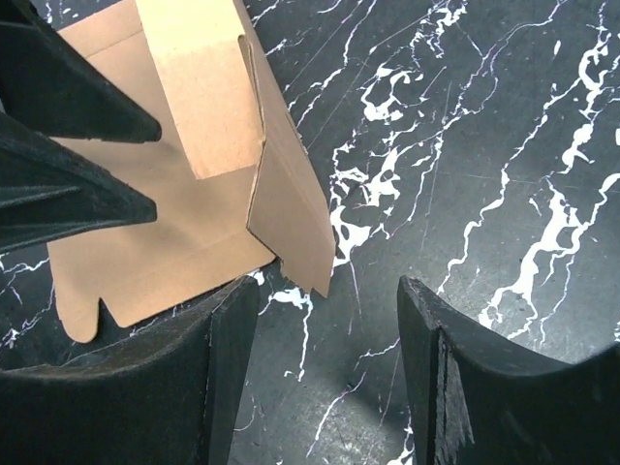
The point at 586,153 and the point at 45,321: which is further from the camera? Reply in plain English. Answer: That would be the point at 45,321.
How far off is the point at 344,377 from whoever took this picture (cm)? Reply in plain English. Answer: Somewhere near 22.9 centimeters.
How far are the point at 102,243 and the point at 586,153 from each other (cm)? Reply in plain English. Answer: Around 30.8 centimeters, point to point.
What's the distance from my viewpoint to the point at 8,107 (cm)? Reply in plain English. Answer: It's 23.5 centimeters away.
Is the point at 102,243 out past 20 centimeters from the camera? Answer: Yes
Depth reading at the point at 514,377 (cm)? Reply in plain English. Answer: Around 4.4 centimeters.
the depth at the point at 395,98 (cm)? Reply in plain English. Answer: Roughly 26.6 centimeters.
distance the point at 395,98 and the point at 344,377
Measure in cm. Reply in plain English. Answer: Approximately 17.4 centimeters.
